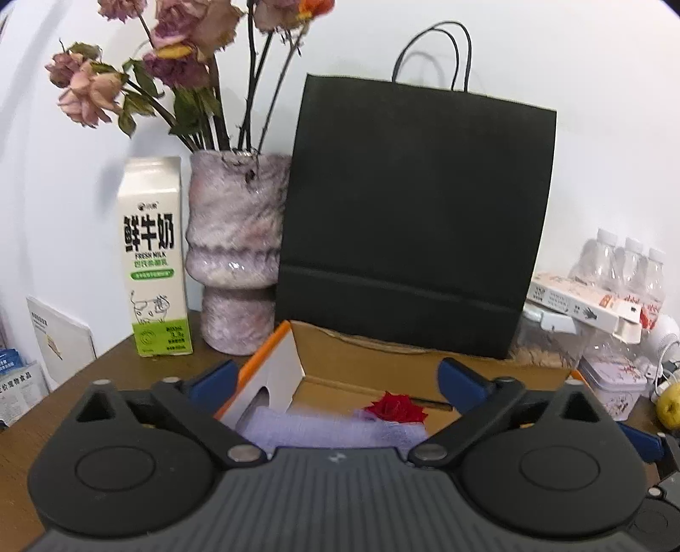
[INFO] depth of the spot at pixel (270, 309): 37.4 centimeters
[INFO] camera-to-spot at pixel (577, 339) distance: 28.0 centimeters
[INFO] farther item, the spot at pixel (371, 365) vs the spot at pixel (545, 182): the spot at pixel (371, 365)
[INFO] the spot at pixel (534, 310) z-depth: 28.4 centimeters
[INFO] distance the spot at pixel (519, 140) to the spot at pixel (371, 365): 26.6 centimeters
[INFO] viewer distance to the spot at pixel (347, 329): 32.5 centimeters
